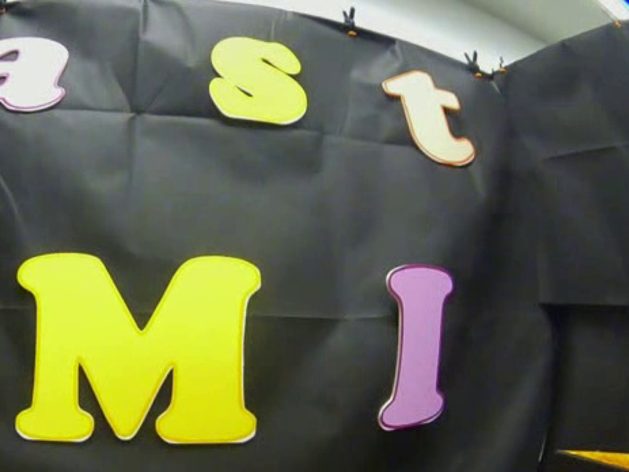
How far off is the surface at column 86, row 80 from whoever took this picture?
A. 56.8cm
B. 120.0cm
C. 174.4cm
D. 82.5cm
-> A.
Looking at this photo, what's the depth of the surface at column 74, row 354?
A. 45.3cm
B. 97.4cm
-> A.
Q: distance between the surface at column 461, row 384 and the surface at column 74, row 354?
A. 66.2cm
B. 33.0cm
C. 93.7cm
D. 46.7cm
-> A.
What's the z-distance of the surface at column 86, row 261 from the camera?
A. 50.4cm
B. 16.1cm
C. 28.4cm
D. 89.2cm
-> A.
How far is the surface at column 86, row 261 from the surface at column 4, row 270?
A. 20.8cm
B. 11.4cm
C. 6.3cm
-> B.
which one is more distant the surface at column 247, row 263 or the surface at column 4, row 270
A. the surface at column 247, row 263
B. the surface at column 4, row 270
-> A.
